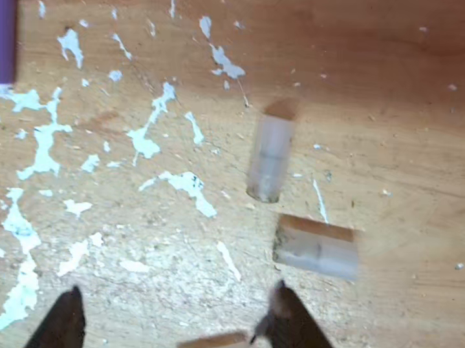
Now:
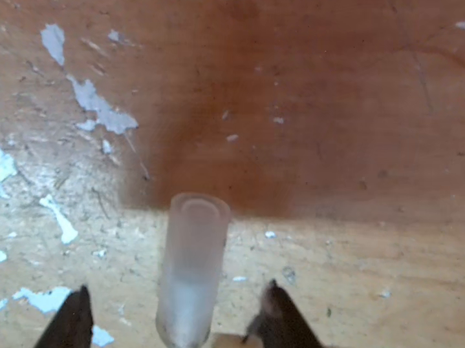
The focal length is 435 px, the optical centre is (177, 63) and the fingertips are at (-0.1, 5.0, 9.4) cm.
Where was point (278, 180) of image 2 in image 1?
[322, 112]
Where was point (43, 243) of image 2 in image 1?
[182, 142]
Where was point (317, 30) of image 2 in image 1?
[344, 27]
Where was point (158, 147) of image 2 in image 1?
[254, 87]
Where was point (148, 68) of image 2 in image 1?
[253, 42]
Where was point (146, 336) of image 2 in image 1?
[237, 211]
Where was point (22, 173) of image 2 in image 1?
[177, 97]
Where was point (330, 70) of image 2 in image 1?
[351, 49]
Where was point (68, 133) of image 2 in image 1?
[206, 75]
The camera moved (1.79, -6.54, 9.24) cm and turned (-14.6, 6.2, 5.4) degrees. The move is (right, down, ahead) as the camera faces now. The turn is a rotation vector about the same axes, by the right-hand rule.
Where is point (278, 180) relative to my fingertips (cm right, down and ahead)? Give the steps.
Same point in image 1: (322, 112)
Lens distortion: small
Without the rotation = (322, 112) rotated by (14.6, -6.2, -5.4) degrees = (271, -11)
Parallax in y = -11 - 180 = -191 px
Pixels from centre = -11 - 63 = -74 px
Depth = (focal length * move down - pixels from centre * move ahead) / parallax = (435 * (-6.54) - (-74) * 9.24) / (-191) = (-2844.9 - (-683.76)) / (-191) = -2161.14 / (-191) = 11.3 cm
Right of the camera = (x - centre x) * depth / focal length = (278 - 177) * 11.3 / 435 = 2.6 cm
Down from the camera = (y - centre y) * depth / focal length = (180 - 63) * 11.3 / 435 = 3.0 cm
From the fingertips = (right, down, depth) - fingertips = (2.6, 3.0, 11.3) - (-0.1, 5.0, 9.4) = (2.7, -2.0, 1.9) cm
Is that point where the fingertips would close? no
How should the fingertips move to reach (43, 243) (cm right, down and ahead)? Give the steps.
Same point in image 1: (182, 142)
Lens distortion: small
Without the rotation = (182, 142) rotated by (14.6, -6.2, -5.4) degrees = (137, 32)
Parallax in y = 32 - 243 = -211 px
Pixels from centre = 32 - 63 = -31 px
Depth = (focal length * move down - pixels from centre * move ahead) / parallax = (435 * (-6.54) - (-31) * 9.24) / (-211) = (-2844.9 - (-286.44)) / (-211) = -2558.46 / (-211) = 12.1 cm
Right of the camera ~ -3.7 cm
Down from the camera ~ 4.7 cm
From the fingertips = (right, down, depth) - fingertips = (-3.7, 4.7, 12.1) - (-0.1, 5.0, 9.4) = (-3.6, -0.3, 2.7) cm
Is that point where the fingertips would close? no
